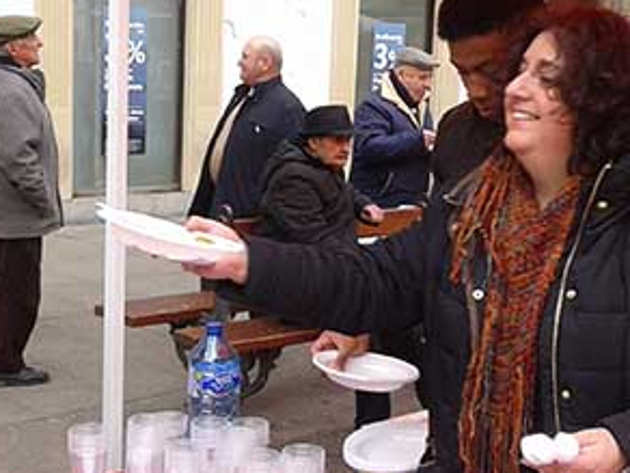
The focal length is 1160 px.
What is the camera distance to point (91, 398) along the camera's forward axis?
596cm

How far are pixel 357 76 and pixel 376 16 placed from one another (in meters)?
0.80

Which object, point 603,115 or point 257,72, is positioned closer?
point 603,115

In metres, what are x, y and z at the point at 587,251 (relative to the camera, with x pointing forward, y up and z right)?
(2.14, -0.03, 0.51)

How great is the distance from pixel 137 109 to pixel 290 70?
2014 millimetres

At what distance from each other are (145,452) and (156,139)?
10319mm

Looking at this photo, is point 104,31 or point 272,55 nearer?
point 272,55

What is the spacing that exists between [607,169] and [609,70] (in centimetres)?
20

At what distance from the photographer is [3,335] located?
6.14 metres

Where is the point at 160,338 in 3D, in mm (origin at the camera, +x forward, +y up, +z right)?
(7318, -640, -972)

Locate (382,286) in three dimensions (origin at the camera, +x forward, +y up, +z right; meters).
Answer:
(2.56, -0.11, 0.15)

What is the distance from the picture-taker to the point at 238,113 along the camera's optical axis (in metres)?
6.45

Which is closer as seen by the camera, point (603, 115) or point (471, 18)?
point (603, 115)

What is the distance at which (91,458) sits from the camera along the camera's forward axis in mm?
2406

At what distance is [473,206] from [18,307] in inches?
165

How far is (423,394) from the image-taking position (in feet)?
8.87

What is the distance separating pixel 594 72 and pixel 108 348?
5.97ft

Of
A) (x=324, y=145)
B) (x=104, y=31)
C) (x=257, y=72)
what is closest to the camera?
(x=324, y=145)

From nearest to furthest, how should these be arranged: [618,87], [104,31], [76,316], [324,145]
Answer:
1. [618,87]
2. [324,145]
3. [76,316]
4. [104,31]

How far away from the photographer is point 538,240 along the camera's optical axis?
220 centimetres

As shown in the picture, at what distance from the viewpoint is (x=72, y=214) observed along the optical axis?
11.6m

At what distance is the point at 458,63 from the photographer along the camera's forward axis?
3429 mm

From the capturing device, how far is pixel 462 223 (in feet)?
7.73
